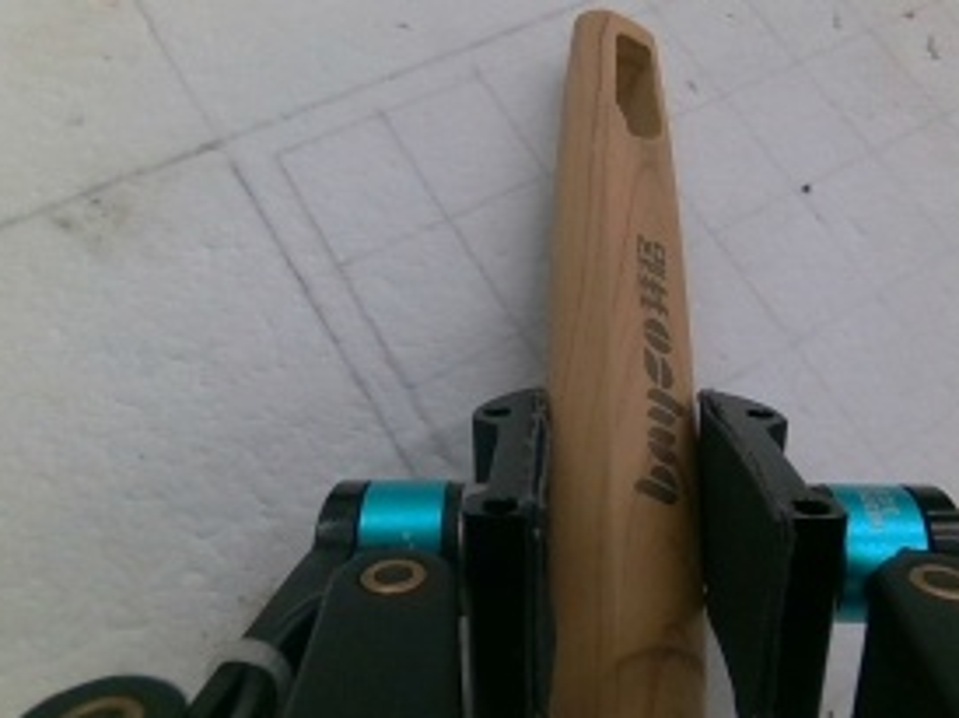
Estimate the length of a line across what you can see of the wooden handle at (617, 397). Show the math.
Physical span ≈ 1.8 cm
Opposite edges: (551, 397), (691, 397)
Apparent span = 691 - 551 = 140 px
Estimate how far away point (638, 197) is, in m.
0.11
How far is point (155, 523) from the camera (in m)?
0.11
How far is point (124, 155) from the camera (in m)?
0.13
